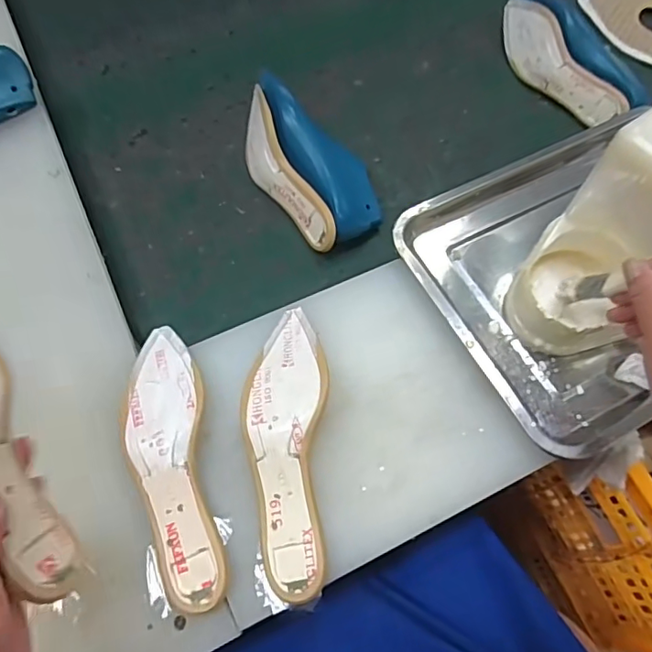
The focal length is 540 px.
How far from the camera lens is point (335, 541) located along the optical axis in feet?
1.432

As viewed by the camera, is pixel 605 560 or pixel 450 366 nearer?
pixel 450 366

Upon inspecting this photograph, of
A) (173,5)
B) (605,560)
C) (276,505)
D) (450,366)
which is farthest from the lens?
(173,5)

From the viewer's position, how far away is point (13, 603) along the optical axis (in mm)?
330

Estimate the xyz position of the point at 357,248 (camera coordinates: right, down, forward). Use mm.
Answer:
(37, -90, 619)

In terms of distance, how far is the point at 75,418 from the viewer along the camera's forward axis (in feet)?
1.547

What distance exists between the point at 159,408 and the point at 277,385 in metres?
0.105

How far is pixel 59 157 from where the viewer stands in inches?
24.65

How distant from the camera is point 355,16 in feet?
2.635

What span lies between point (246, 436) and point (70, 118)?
50.9 centimetres

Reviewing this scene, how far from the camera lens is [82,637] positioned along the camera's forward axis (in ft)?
1.367

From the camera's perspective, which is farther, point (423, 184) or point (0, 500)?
point (423, 184)

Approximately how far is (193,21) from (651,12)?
0.692 meters

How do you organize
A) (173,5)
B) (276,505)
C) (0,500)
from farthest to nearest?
(173,5), (276,505), (0,500)

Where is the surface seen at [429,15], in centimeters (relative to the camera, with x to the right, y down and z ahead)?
(15.8, -47.3, 81.4)

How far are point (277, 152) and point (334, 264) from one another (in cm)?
14.6

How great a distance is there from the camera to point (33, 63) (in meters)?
0.723

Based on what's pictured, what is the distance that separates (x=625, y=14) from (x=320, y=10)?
0.461 m

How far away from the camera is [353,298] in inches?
20.90

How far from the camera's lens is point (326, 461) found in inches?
18.34

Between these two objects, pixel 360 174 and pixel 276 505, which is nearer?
pixel 276 505

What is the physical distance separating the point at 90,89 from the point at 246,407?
53.1 cm

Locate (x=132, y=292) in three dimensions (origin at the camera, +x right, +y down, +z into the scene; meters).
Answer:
(-0.213, -0.037, 0.587)
